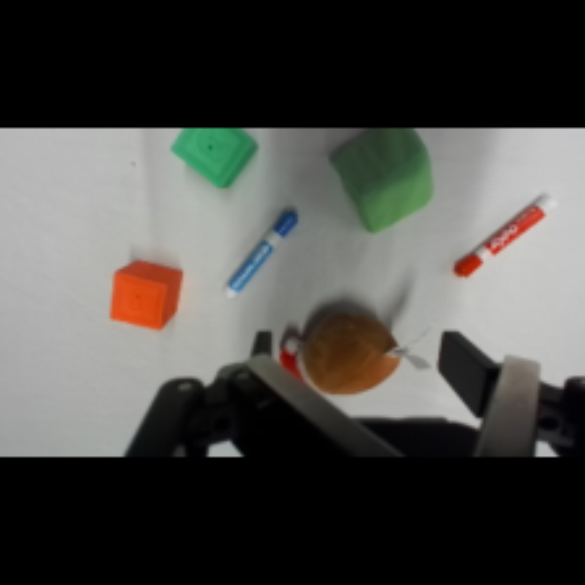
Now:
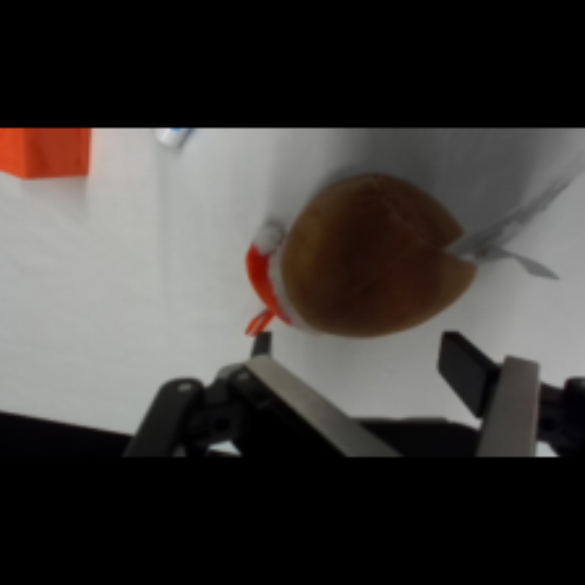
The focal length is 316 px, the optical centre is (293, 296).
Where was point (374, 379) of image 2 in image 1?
[355, 410]
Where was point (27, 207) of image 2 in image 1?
[132, 331]
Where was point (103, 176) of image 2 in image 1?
[186, 311]
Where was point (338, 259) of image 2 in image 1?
[337, 363]
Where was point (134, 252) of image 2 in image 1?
[204, 351]
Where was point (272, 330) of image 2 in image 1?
hidden
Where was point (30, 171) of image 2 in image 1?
[162, 324]
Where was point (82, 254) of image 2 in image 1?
[168, 356]
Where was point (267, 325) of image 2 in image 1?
hidden
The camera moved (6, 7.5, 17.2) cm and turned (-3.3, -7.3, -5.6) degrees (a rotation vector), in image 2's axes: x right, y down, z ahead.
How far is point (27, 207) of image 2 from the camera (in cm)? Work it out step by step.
In image 1: (132, 331)
Lens distortion: small
Without the rotation = (132, 331) rotated by (3.3, 7.3, 5.6) degrees = (179, 298)
Disparity in x = 179 - 27 = 152 px
Pixels from centre = 179 - 293 = -114 px
Depth = (focal length × move right - pixels from centre × move ahead) / disparity = (316 × 6 - (-114) × 17.2) / 152 = (1896 - (-1960.8)) / 152 = 3856.8 / 152 = 25.4 cm
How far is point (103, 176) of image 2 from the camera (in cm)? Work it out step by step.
In image 1: (186, 311)
Lens distortion: small
Without the rotation = (186, 311) rotated by (3.3, 7.3, 5.6) degrees = (229, 284)
Disparity in x = 229 - 103 = 126 px
Pixels from centre = 229 - 293 = -64 px
Depth = (focal length × move right - pixels from centre × move ahead) / disparity = (316 × 6 - (-64) × 17.2) / 126 = (1896 - (-1100.8)) / 126 = 2996.8 / 126 = 23.8 cm
